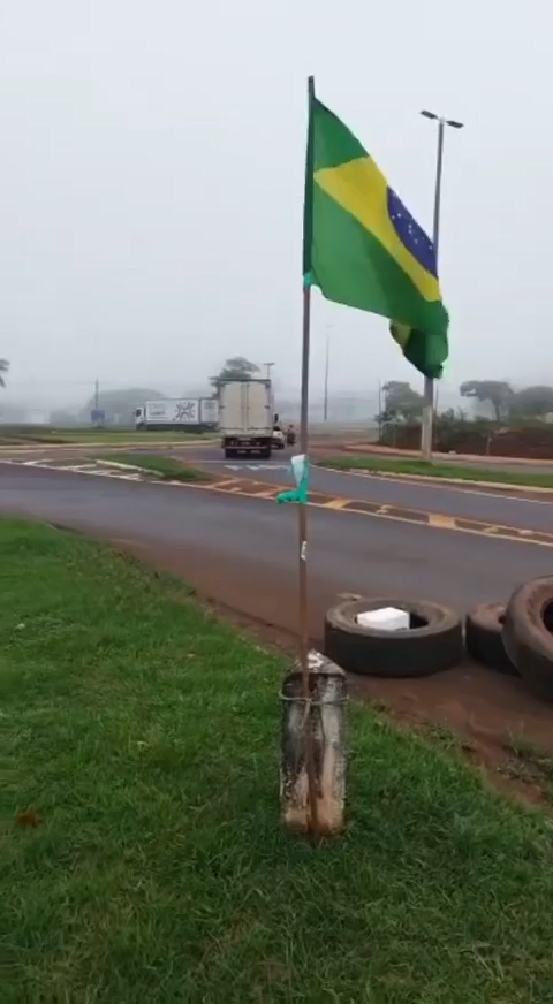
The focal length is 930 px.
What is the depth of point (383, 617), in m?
6.129
